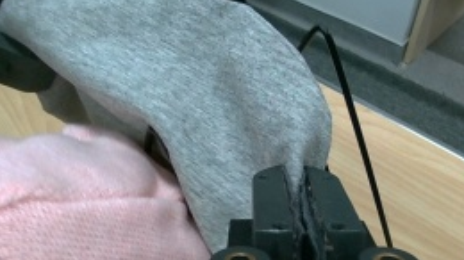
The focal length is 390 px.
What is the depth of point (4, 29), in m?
0.158
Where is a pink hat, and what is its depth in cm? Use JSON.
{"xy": [36, 225], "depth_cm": 9.4}
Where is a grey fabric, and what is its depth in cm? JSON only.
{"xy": [172, 63], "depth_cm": 13.7}
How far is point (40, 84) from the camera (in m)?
0.177
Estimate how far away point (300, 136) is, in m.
0.118
